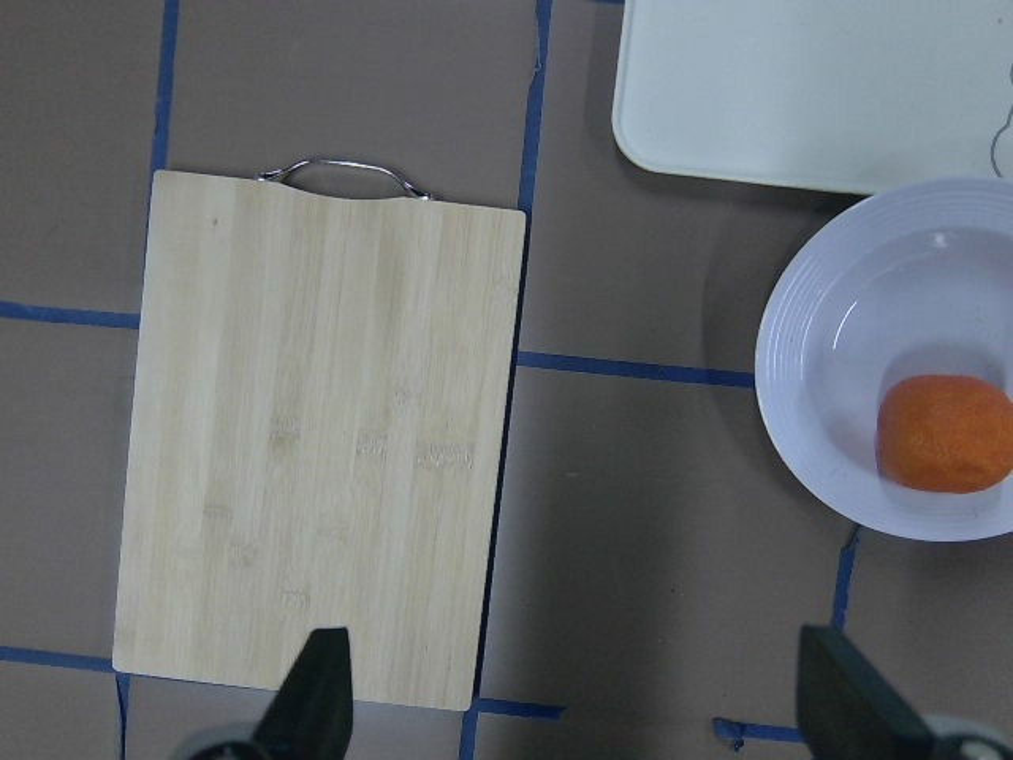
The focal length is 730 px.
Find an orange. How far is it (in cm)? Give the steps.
Position in the image: (944, 436)
Edge pixels: (944, 376), (944, 491)
Span in pixels = 491 - 376 = 115 px
Real span ≈ 7.1 cm
Distance = focal length · real span / span in pixels = 730 · 7.1 / 115 = 45.1 cm
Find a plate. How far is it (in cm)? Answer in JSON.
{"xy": [898, 292], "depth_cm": 47.5}
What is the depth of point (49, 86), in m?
0.472
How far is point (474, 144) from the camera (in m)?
0.475
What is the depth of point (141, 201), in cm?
47.6
